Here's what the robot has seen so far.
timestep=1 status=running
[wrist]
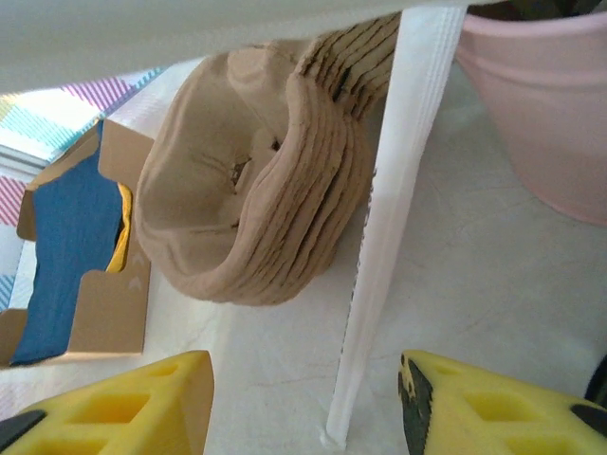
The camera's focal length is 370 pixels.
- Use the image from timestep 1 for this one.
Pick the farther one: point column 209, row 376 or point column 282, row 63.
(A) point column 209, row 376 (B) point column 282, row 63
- B
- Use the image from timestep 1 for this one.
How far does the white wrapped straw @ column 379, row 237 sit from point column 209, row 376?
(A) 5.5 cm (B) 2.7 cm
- A
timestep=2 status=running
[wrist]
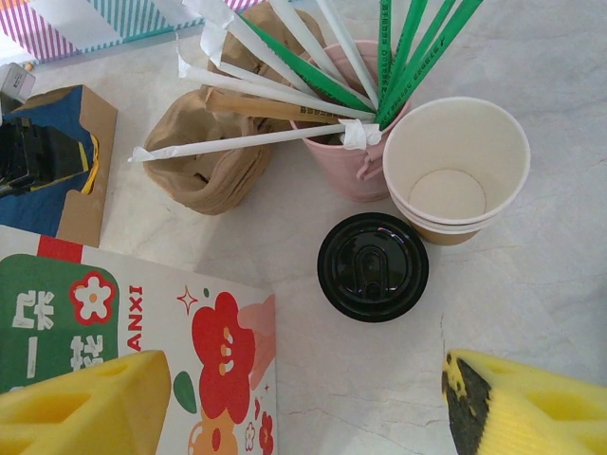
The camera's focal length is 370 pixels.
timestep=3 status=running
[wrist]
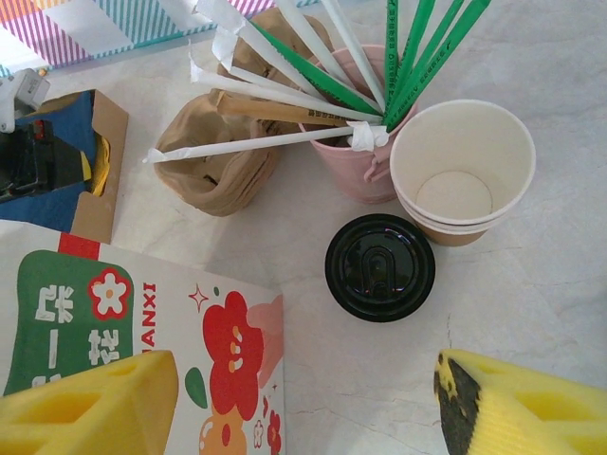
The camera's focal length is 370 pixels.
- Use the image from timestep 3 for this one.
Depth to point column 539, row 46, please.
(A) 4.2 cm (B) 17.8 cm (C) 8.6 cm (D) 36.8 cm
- D
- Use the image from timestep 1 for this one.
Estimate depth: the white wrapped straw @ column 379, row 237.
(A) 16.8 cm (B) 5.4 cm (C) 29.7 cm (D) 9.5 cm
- D
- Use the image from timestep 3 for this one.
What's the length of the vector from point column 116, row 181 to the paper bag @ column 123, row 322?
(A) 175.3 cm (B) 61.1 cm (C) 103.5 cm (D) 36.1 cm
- D
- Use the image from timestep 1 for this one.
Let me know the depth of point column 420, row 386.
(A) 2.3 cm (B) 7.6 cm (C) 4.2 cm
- B
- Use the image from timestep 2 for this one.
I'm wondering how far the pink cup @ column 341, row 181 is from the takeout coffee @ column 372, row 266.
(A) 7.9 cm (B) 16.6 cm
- A
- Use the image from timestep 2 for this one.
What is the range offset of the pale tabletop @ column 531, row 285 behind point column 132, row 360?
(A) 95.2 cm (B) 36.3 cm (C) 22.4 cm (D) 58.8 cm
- C
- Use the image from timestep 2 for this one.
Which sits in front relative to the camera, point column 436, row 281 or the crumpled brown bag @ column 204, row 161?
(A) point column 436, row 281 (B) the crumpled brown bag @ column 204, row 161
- A
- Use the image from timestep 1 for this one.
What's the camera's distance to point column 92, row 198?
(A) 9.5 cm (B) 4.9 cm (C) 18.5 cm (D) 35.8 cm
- D
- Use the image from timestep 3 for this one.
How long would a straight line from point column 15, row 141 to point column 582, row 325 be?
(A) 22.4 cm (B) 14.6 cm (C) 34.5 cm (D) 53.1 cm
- D
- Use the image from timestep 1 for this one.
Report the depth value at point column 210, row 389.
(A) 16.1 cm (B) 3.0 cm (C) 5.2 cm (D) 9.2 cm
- D
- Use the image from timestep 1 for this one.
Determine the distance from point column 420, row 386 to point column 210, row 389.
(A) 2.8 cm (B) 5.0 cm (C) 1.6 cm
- B
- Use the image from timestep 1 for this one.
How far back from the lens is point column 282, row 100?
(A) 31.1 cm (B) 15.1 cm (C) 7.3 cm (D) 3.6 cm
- B
